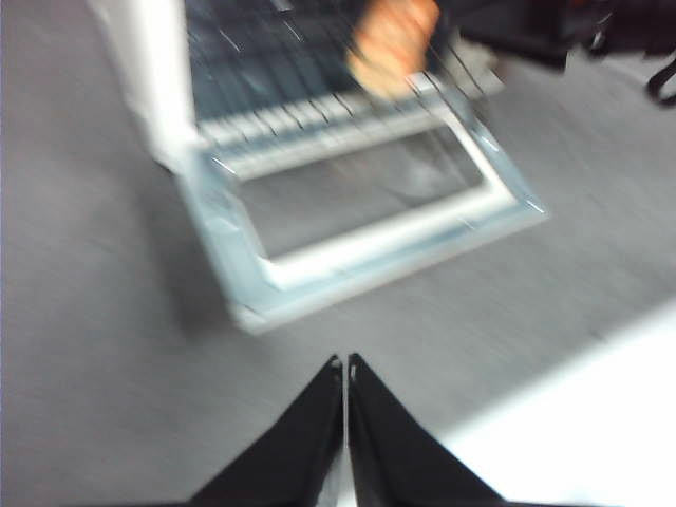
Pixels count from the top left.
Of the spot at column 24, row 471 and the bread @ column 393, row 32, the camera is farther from the bread @ column 393, row 32.
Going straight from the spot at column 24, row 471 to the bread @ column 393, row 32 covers 38.6 cm.
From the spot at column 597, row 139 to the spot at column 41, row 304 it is 58.2 cm.
